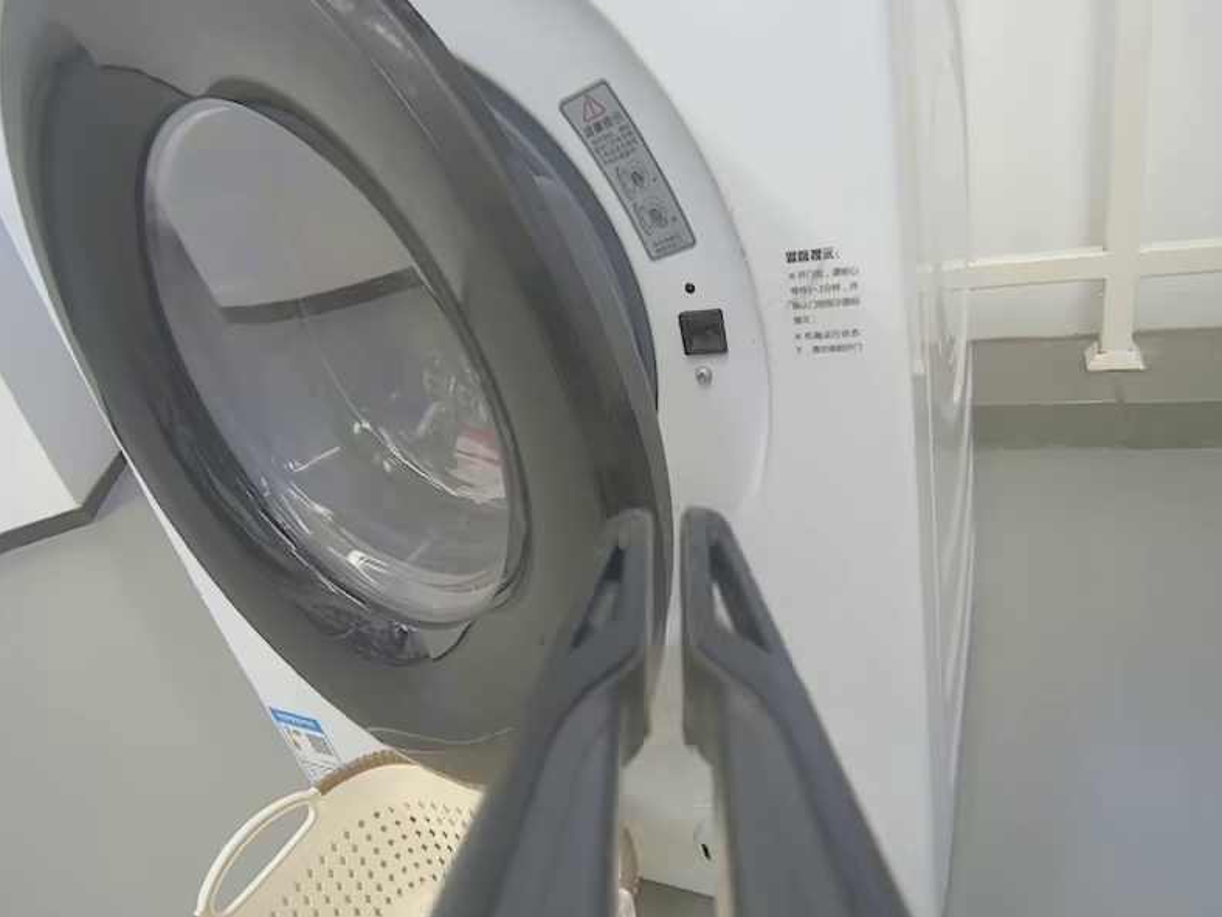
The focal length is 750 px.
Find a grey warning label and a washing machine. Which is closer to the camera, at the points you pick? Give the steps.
Grey warning label: at (591, 109), depth ≈ 31.8 cm
Washing machine: at (427, 117), depth ≈ 19.7 cm
Compare the depths: 19.7 < 31.8
Closer: washing machine
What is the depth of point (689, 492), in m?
0.374
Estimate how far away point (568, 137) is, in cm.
32.7
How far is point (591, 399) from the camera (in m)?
0.211
